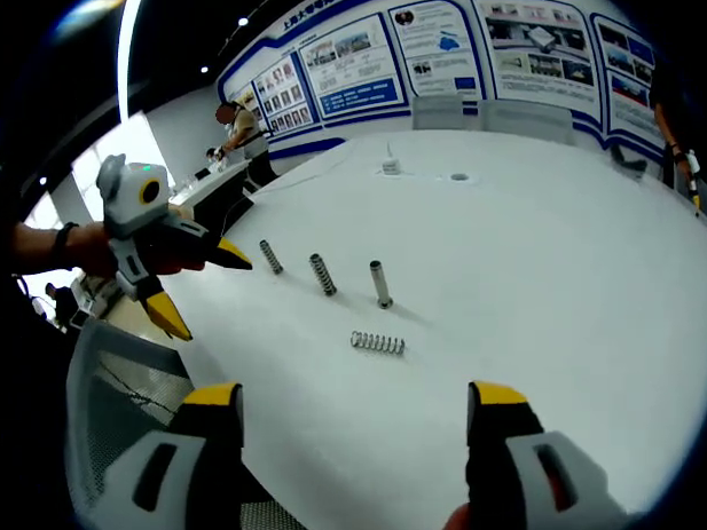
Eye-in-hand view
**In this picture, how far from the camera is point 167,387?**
1.089 m.

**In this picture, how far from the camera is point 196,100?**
2.913 m.

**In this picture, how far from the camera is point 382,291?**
0.246 m.

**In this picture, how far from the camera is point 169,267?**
0.215 m.

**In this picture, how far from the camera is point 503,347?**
0.181 m.

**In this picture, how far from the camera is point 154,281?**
0.159 m.

